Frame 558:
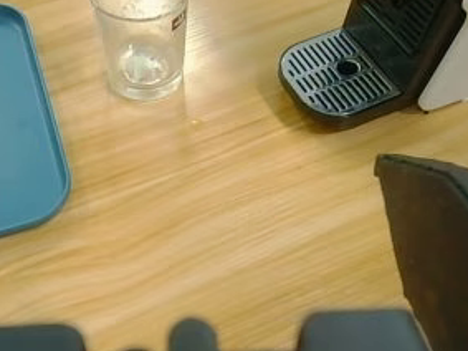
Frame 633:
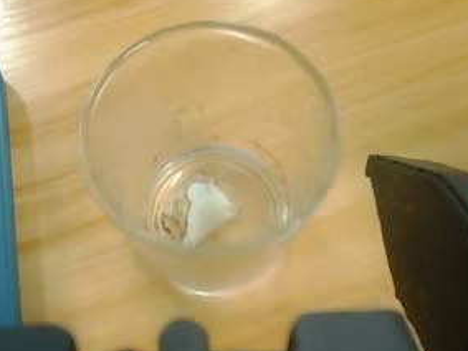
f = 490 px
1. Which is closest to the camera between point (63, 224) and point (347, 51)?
Point (63, 224).
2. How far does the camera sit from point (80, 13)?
24.9 cm.
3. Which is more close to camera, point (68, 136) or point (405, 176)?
Point (405, 176).
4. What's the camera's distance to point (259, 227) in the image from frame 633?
20.7 cm.
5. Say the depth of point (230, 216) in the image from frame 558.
36.0 cm.
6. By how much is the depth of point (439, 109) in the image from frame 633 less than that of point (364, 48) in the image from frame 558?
20.0 cm.
